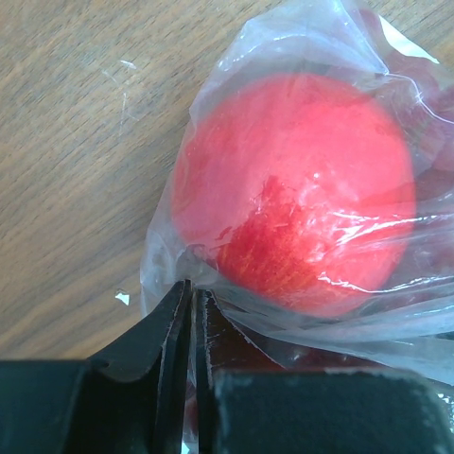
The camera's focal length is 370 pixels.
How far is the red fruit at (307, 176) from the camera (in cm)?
10.9
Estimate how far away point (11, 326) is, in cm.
19.4
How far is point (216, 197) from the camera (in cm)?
10.7
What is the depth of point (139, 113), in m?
0.153
